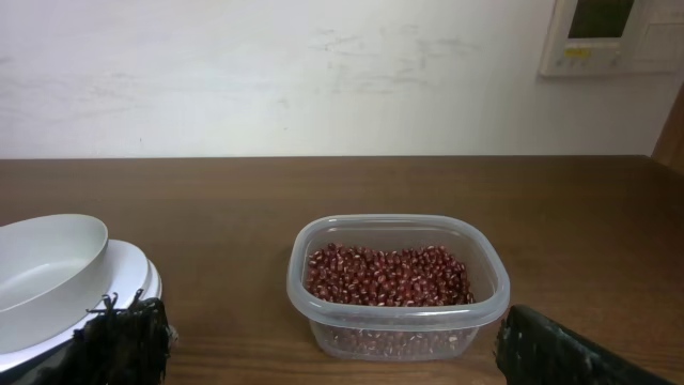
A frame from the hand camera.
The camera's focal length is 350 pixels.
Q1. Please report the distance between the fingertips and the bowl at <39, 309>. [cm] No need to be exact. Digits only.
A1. 24

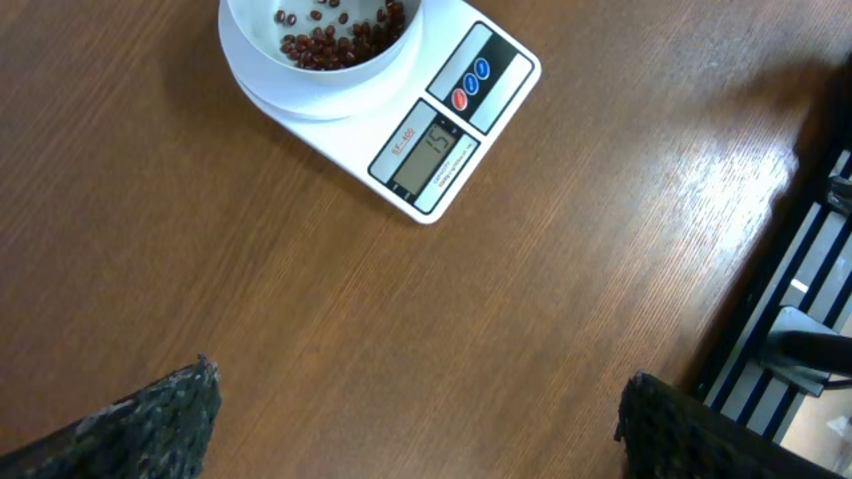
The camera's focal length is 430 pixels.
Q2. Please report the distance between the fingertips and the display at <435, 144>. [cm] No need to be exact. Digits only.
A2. 24

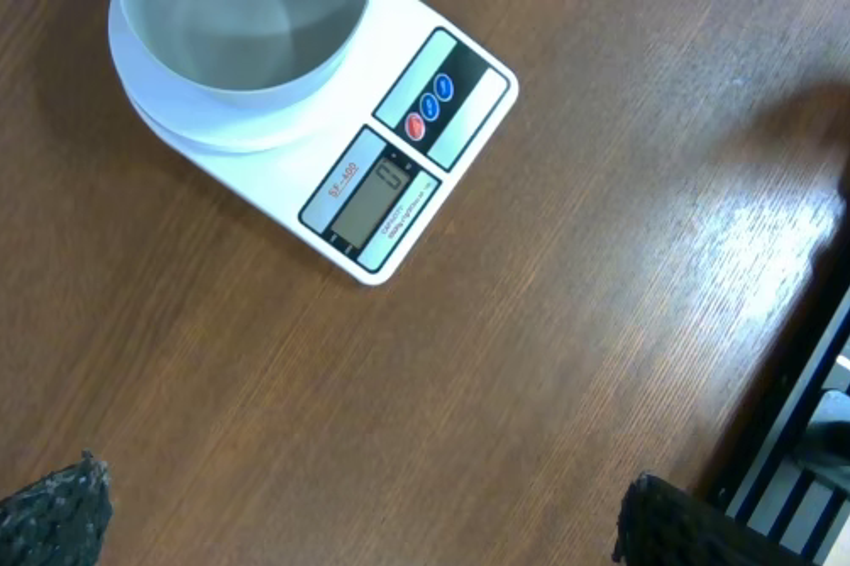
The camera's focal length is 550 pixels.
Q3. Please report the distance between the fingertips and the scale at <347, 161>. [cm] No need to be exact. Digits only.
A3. 25

